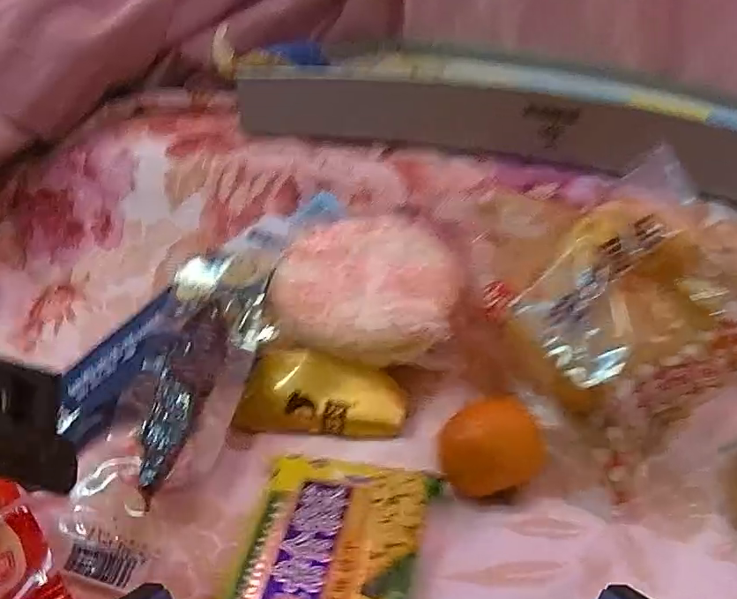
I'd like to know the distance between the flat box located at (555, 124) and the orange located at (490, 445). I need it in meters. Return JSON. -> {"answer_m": 0.156}
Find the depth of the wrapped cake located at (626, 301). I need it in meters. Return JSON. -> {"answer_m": 0.199}
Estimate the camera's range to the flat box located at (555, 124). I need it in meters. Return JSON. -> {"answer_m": 0.275}
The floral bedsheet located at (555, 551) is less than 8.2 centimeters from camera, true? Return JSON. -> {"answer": false}
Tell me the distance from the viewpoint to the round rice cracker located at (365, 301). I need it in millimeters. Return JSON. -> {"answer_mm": 232}
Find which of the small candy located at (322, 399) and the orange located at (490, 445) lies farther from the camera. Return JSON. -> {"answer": "small candy"}
